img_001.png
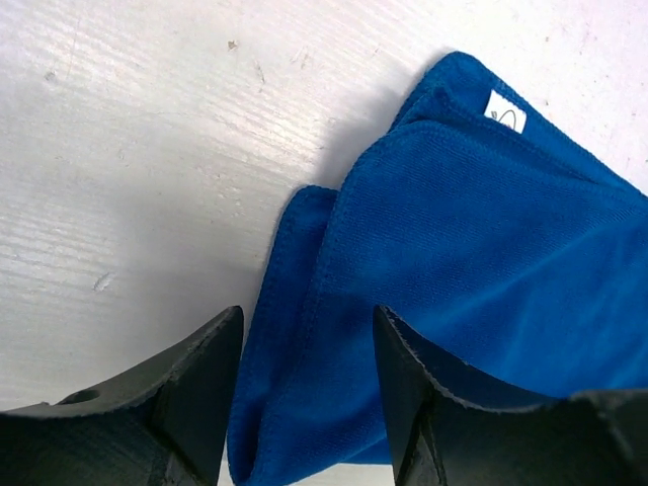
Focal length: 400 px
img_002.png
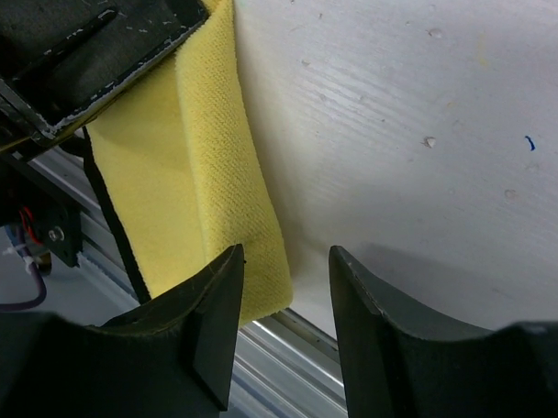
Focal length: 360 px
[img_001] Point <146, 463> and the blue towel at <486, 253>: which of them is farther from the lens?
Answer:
In terms of distance to the camera, between point <146, 463> and the blue towel at <486, 253> the larger belongs to the blue towel at <486, 253>.
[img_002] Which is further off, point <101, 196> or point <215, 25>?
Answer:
Depth comparison of point <101, 196> and point <215, 25>: the farther is point <101, 196>.
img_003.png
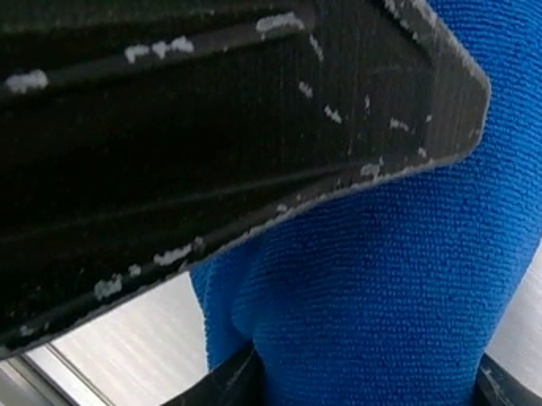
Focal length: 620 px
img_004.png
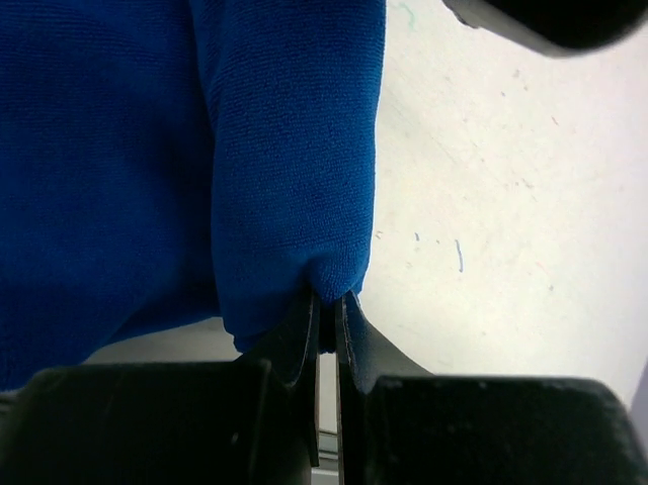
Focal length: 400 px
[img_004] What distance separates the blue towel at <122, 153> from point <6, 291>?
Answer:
Measured point to point, the blue towel at <122, 153> and point <6, 291> are 5.9 cm apart.
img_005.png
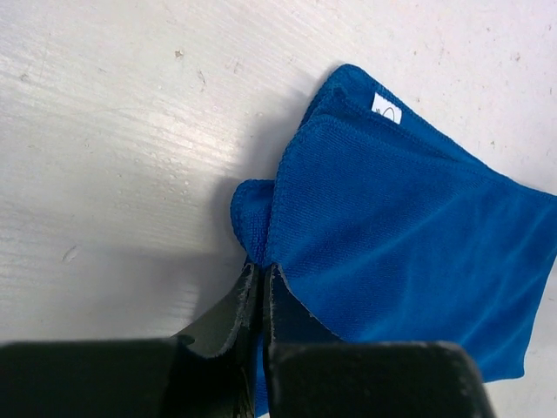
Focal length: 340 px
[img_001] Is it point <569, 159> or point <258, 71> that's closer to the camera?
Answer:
Between point <258, 71> and point <569, 159>, the nearer to the camera turns out to be point <258, 71>.
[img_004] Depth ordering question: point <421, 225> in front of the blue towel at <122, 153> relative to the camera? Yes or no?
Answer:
No
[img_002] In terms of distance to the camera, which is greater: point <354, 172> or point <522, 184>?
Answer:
Seen from the camera, of point <354, 172> and point <522, 184> the further one is point <354, 172>.
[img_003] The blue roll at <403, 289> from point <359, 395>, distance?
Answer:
Straight-line distance, the blue roll at <403, 289> to point <359, 395>: 2.1 cm.
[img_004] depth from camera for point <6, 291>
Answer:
Looking through the camera, point <6, 291> is about 12.9 cm away.
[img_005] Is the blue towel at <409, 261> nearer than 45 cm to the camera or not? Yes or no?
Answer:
Yes
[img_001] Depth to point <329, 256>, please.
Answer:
Point <329, 256> has a depth from the camera of 14.9 cm.
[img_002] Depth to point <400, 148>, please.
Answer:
The range from the camera to point <400, 148> is 13.5 cm.
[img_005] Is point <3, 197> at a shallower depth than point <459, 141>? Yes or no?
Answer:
Yes
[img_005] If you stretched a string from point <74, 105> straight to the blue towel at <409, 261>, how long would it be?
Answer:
A straight line from point <74, 105> to the blue towel at <409, 261> would be 19.5 cm long.
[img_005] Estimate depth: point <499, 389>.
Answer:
From the lens, point <499, 389> is about 32.8 cm away.
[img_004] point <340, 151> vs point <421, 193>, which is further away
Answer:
Between point <421, 193> and point <340, 151>, the one that lies farther from the camera is point <421, 193>.
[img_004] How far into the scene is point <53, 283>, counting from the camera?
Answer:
The distance from the camera to point <53, 283> is 13.4 cm.
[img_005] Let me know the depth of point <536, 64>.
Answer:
Measured from the camera, point <536, 64> is 27.0 cm away.
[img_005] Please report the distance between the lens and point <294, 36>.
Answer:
In camera coordinates, point <294, 36> has a depth of 16.6 cm.
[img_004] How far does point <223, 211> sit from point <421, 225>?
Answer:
The real-world distance between point <421, 225> and point <223, 211> is approximately 14.9 cm.
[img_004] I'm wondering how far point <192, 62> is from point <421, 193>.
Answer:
Taking depth into account, point <421, 193> and point <192, 62> are 14.8 cm apart.
